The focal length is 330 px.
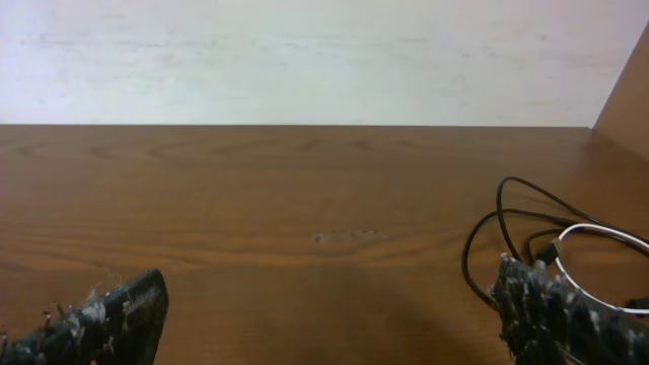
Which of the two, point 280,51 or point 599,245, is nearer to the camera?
point 599,245

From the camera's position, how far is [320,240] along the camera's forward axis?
0.355 metres

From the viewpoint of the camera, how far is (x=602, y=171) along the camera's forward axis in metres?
0.496

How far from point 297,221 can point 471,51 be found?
1.400ft

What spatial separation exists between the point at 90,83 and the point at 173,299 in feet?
1.535

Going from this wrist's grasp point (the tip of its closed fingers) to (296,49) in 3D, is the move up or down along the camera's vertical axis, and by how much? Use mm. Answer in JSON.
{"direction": "up", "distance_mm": 253}

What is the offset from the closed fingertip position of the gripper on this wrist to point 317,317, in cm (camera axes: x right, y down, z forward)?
(-0.3, 8.0, 18.1)

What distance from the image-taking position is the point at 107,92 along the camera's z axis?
0.569m

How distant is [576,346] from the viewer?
0.213ft

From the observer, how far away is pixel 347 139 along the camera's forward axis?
57.0cm

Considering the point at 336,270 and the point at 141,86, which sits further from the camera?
the point at 141,86

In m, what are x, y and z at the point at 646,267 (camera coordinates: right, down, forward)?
(0.331, 0.088, 0.333)

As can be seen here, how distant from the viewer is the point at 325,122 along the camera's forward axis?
0.613m

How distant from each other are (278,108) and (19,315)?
44.0 centimetres

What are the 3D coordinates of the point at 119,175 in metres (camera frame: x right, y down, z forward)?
(-0.280, -0.007, 0.454)

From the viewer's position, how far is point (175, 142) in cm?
54.2

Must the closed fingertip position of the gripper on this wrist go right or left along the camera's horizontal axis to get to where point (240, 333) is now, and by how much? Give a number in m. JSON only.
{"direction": "left", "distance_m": 0.064}

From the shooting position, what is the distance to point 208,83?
0.567 m

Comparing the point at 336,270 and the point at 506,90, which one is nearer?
the point at 336,270

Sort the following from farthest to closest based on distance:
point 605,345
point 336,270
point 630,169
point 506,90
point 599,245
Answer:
point 506,90
point 630,169
point 599,245
point 336,270
point 605,345

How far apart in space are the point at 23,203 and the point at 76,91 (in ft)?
0.845

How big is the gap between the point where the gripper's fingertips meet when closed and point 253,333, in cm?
19.7

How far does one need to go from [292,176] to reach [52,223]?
0.285m

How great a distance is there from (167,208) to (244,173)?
4.48 inches

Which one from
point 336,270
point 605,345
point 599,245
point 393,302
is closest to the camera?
point 605,345

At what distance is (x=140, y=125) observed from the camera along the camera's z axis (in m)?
0.597

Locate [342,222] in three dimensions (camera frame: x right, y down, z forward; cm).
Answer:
(2.4, 4.8, 38.1)
